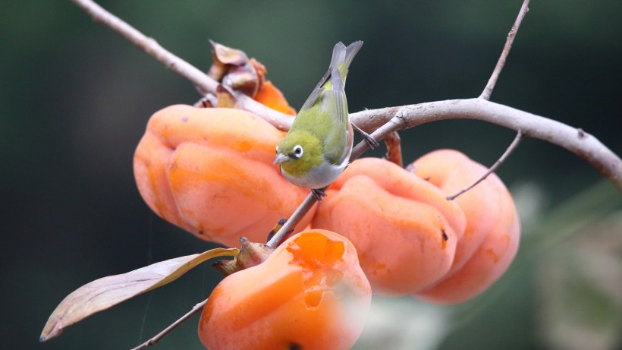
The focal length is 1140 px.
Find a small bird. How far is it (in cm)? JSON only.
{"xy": [321, 129], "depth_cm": 68.2}
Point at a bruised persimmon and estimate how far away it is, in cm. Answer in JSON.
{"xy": [214, 173], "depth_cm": 65.0}
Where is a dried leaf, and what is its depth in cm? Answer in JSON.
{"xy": [121, 289], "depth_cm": 52.2}
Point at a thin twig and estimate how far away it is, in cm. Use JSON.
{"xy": [494, 165], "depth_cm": 58.2}
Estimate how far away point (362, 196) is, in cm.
66.0
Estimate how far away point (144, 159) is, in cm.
69.1
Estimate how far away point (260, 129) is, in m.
0.675
